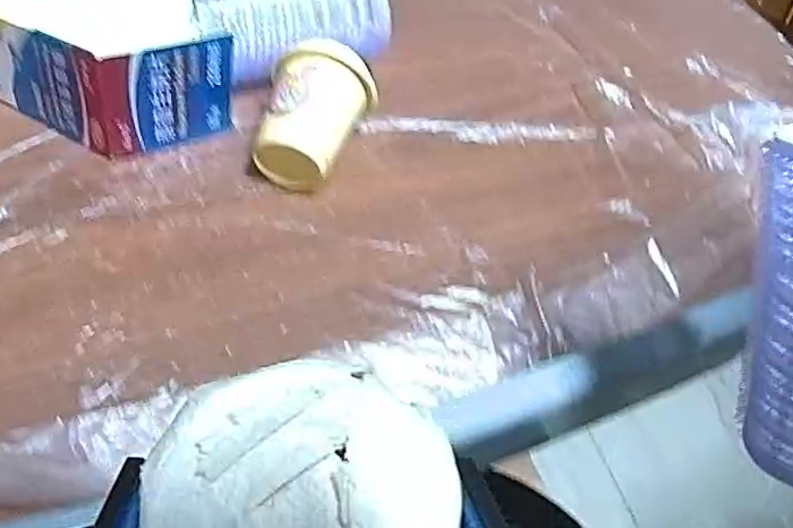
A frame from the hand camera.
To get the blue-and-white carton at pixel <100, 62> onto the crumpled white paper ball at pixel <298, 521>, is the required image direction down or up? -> Down.
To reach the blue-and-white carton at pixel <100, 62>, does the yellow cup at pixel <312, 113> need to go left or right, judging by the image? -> Left.
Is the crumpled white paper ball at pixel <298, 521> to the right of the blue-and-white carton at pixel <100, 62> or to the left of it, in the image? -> Right.
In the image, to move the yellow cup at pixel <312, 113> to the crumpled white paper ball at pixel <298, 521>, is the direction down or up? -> Down.
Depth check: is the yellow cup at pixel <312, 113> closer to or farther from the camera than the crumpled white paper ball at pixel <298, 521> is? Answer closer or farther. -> Farther.
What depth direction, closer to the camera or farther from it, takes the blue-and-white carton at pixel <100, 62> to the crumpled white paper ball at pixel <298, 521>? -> Closer.
